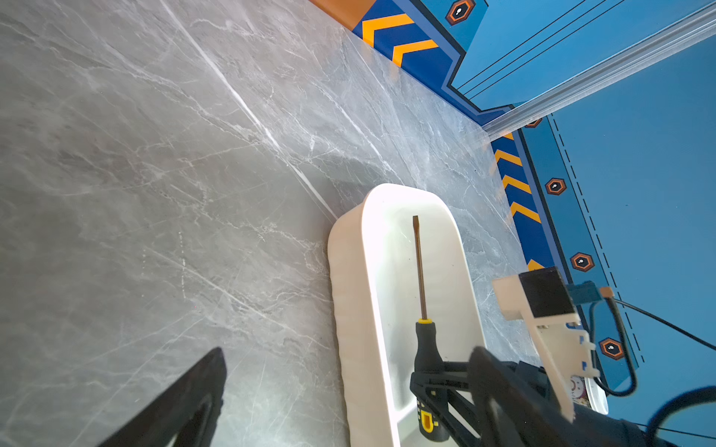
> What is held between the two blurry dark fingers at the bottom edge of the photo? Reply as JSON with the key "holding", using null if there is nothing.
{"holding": null}
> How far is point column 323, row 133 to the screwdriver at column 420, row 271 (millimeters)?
180 mm
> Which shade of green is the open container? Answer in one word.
White
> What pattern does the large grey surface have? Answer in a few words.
Marble-like pale veins
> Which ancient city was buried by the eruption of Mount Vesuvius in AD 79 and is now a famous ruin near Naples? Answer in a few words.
Pompeii
